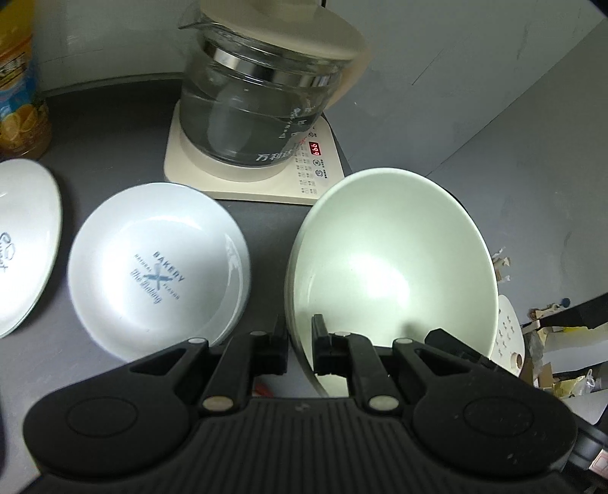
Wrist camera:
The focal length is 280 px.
> Estimate the distance between the camera and the pale green bowl at pixel [388, 266]. A rough figure will do. Reply in plain English.
Depth: 190 millimeters.
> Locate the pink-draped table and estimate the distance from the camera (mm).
I can't answer that: there isn't a pink-draped table in the photo.
